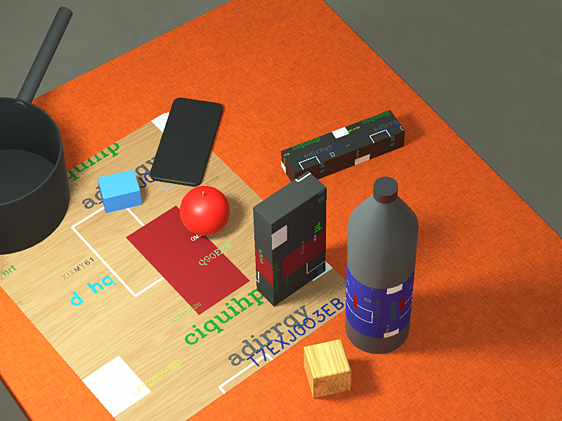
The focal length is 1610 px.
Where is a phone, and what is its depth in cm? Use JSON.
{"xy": [186, 142], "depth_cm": 239.3}
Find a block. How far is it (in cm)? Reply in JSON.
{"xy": [327, 368], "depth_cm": 210.1}
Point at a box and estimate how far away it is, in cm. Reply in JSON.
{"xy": [290, 238], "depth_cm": 212.8}
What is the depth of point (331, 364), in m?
2.105
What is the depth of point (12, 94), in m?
3.473
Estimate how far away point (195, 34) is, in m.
2.537
